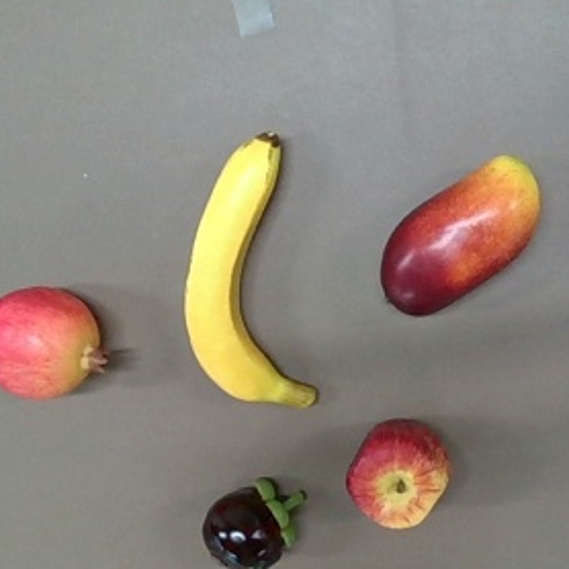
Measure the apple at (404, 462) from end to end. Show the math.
True size ~ 7.4 cm
Opposite edges: (372, 520), (426, 426)
Size in pixels = sqrt((426 - 372)**2 + (520 - 426)**2) = 108 px
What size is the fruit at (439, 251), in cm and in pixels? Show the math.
True size ~ 11.7 cm
Opposite edges: (383, 289), (537, 187)
Size in pixels = sqrt((537 - 383)**2 + (289 - 187)**2) = 185 px
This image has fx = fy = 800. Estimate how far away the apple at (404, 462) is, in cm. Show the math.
Depth = focal length * true size / size in pixels = 800 * 7.4 / 108 = 54.8 cm
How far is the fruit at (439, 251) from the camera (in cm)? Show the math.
Depth = focal length * true size / size in pixels = 800 * 11.7 / 185 = 50.6 cm
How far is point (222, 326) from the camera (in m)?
0.55
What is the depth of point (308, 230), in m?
0.56
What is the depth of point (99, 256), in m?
0.57
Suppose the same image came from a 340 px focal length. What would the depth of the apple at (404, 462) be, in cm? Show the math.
Depth = focal length * true size / size in pixels = 340 * 7.4 / 108 = 23.3 cm
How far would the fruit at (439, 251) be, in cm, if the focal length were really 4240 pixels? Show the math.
Depth = focal length * true size / size in pixels = 4240 * 11.7 / 185 = 268.2 cm
